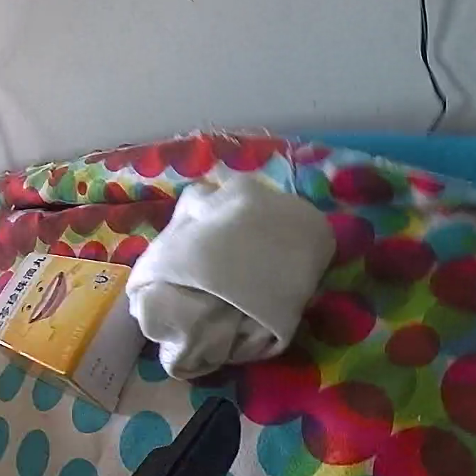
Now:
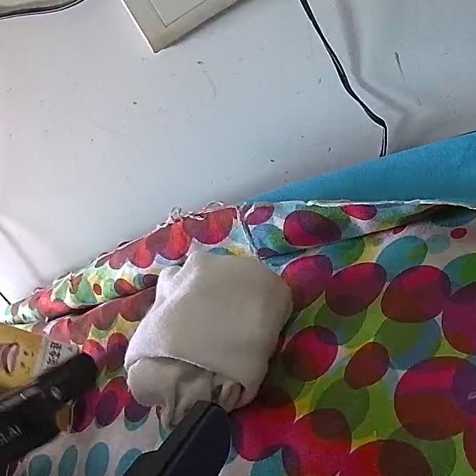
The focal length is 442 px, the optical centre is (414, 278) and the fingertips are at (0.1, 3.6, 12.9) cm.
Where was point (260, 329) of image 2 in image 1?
[306, 281]
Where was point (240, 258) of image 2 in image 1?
[282, 196]
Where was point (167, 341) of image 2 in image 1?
[202, 270]
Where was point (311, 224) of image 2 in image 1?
[365, 181]
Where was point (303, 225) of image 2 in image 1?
[356, 180]
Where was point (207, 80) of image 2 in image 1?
out of view
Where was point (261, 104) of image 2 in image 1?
[328, 43]
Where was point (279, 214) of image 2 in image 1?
[334, 161]
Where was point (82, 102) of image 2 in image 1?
out of view
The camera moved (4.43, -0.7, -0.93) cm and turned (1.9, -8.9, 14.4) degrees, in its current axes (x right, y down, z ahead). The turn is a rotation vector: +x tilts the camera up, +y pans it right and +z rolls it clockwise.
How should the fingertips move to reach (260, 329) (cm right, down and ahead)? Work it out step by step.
Same point in image 1: (306, 281)
Lens distortion: small
Without the rotation = (306, 281) rotated by (-1.9, 8.9, -14.4) degrees = (382, 313)
Shift in x = 382 − 260 = 122 px
Pixels from centre = 382 − 414 = -32 px
Depth = (focal length × move right − pixels from centre × move ahead) / shift = (442 × 4.43 − (-32) × (-0.93)) / 122 = (1958.06 − 29.76) / 122 = 1928.3 / 122 = 15.8 cm
Right of the camera ≈ -5.8 cm
Down from the camera ≈ 1.9 cm
Offset = (right, down, depth) − fingertips = (-5.8, 1.9, 15.8) − (0.1, 3.6, 12.9) = (-5.9, -1.7, 2.9) cm
Between the fingers? no
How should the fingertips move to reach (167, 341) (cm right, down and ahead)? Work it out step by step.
Same point in image 1: (202, 270)
Lens distortion: too large to triangulate
Depth ≈ 13.4 cm
Right of the camera ≈ -8.5 cm
Down from the camera ≈ 2.2 cm
Offset = (right, down, depth) − fingertips = (-8.5, 2.2, 13.4) − (0.1, 3.6, 12.9) = (-8.6, -1.4, 0.5) cm
Between the fingers? no
